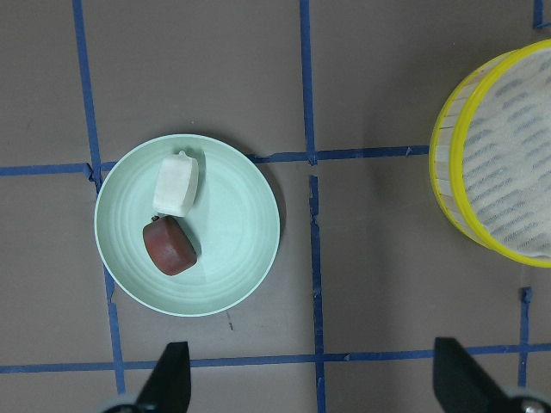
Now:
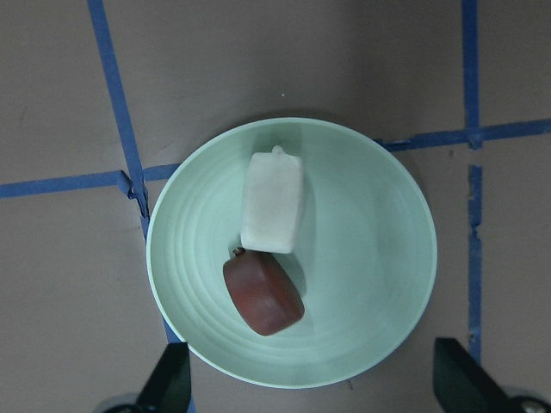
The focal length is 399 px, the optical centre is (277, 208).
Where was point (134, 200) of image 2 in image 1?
[93, 182]
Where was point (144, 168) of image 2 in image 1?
[102, 162]
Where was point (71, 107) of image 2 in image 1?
[60, 121]
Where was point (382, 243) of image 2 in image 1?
[252, 222]
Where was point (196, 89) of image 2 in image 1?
[139, 115]
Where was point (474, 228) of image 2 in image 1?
[314, 217]
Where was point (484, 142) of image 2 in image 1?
[318, 161]
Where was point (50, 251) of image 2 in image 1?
[33, 213]
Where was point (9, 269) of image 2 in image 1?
[4, 224]
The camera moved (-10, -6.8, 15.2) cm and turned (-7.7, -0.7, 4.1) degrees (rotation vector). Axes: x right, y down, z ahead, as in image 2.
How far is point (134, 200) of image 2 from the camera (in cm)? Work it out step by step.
In image 1: (93, 182)
Lens distortion: small
With the camera's turn undone = (93, 182) rotated by (7.7, 0.7, -4.1) degrees = (93, 141)
Parallax in y = 141 − 200 = -59 px
Pixels from centre = 141 − 208 = -67 px
Depth = (focal length × move down − pixels from centre × move ahead) / parallax = (399 × (-6.8) − (-67) × 15.2) / (-59) = (-2713.2 − (-1018.4)) / (-59) = -1694.8 / (-59) = 28.7 cm
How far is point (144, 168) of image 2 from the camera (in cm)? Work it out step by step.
In image 1: (102, 162)
Lens distortion: small
With the camera's turn undone = (102, 162) rotated by (7.7, 0.7, -4.1) degrees = (99, 120)
Parallax in y = 120 − 168 = -48 px
Pixels from centre = 120 − 208 = -88 px
Depth = (focal length × move down − pixels from centre × move ahead) / parallax = (399 × (-6.8) − (-88) × 15.2) / (-48) = (-2713.2 − (-1337.6)) / (-48) = -1375.6 / (-48) = 28.7 cm
